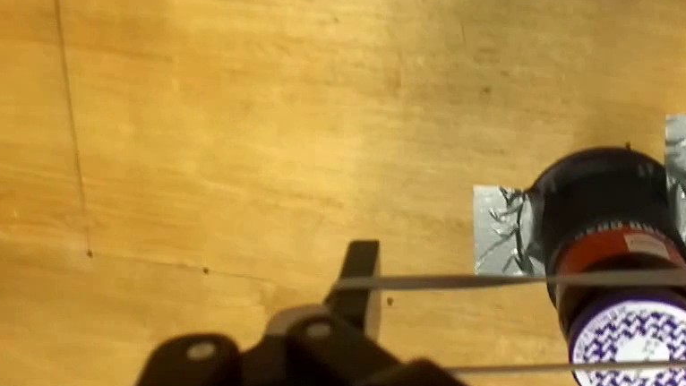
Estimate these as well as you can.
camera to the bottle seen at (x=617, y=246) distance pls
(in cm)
roughly 30.8cm
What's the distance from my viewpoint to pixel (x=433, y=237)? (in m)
roughly 0.442m
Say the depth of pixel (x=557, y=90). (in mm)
roughly 380mm
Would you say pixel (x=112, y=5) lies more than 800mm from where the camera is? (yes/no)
no
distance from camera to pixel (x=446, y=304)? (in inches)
roughly 18.1in
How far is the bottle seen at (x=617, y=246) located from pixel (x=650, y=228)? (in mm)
roughly 32mm
